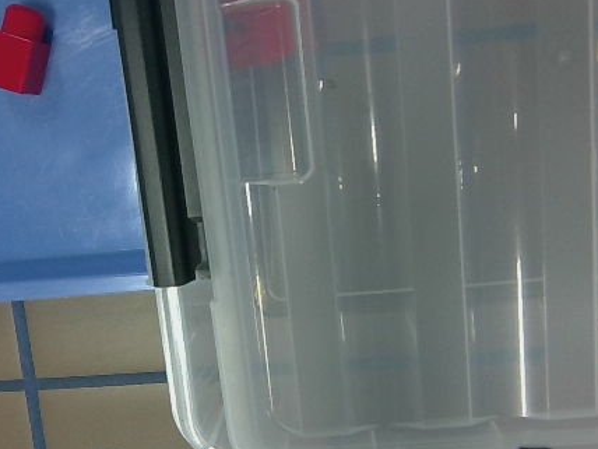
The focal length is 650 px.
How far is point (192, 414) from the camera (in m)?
0.32
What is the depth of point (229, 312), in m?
0.31
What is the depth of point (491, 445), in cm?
31.6
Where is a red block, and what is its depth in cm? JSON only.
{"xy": [16, 55], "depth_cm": 43.7}
